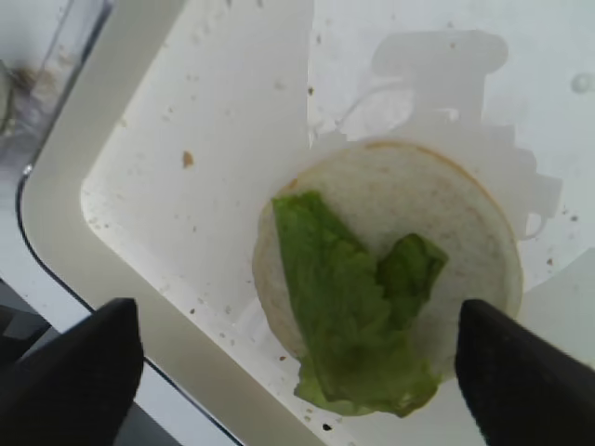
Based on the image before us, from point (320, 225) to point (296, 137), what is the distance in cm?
3.9

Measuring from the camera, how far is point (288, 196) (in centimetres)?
15.5

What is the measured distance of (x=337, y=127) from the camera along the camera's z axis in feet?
0.533

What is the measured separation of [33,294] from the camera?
0.237 meters

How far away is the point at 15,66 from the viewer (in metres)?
0.193

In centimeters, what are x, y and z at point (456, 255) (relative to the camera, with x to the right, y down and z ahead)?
(5.2, 1.5, 15.1)

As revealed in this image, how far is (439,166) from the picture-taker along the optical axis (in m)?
0.147

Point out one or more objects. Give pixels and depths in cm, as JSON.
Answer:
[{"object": "lettuce", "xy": [344, 308], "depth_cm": 13.8}, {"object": "cream tray", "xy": [186, 231], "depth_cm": 19.4}]

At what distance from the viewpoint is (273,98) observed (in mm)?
165

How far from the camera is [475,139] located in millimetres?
152

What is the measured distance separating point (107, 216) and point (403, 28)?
0.145m

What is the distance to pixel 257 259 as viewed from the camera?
17.3 cm

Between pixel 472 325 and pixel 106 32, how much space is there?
0.470 feet

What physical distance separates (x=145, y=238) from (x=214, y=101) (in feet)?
0.232

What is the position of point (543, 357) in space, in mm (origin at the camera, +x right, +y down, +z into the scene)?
(46, 28, 87)

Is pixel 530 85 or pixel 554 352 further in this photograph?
pixel 530 85

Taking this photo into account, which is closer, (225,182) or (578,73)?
(578,73)
